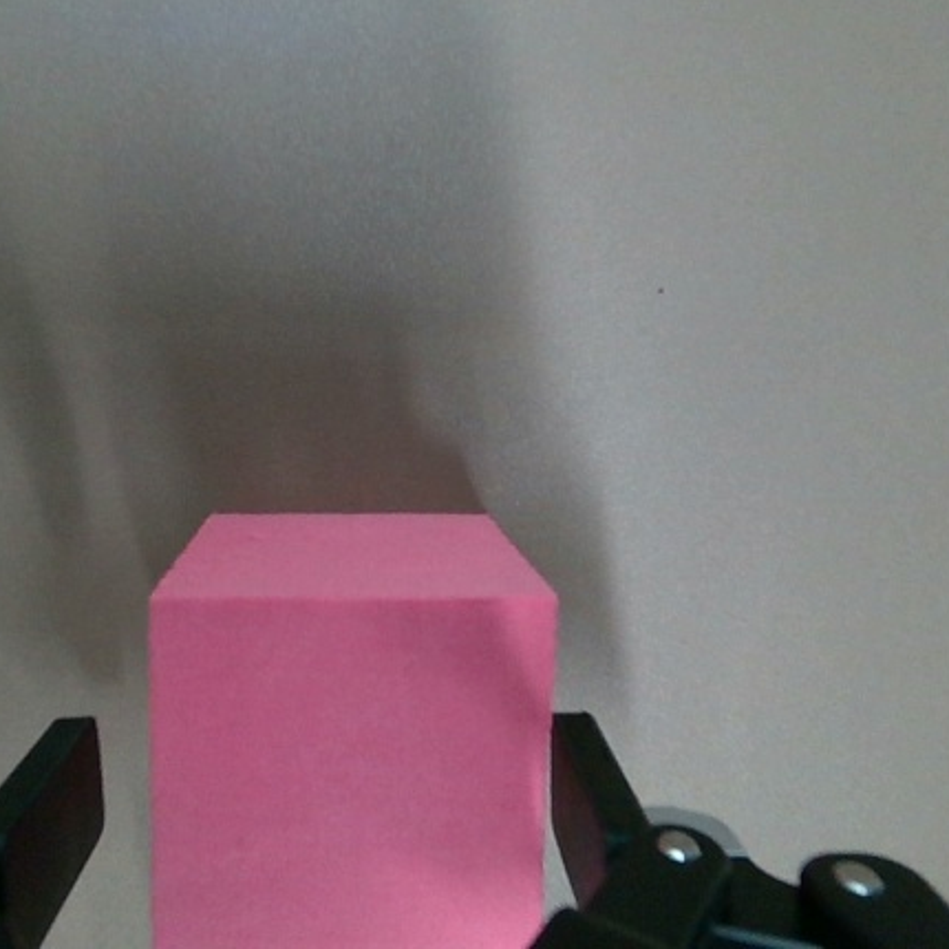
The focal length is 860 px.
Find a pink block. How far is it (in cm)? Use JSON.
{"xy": [356, 663], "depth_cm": 11.7}
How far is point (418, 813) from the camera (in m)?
0.119
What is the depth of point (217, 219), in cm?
17.3
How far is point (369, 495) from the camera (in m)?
0.178
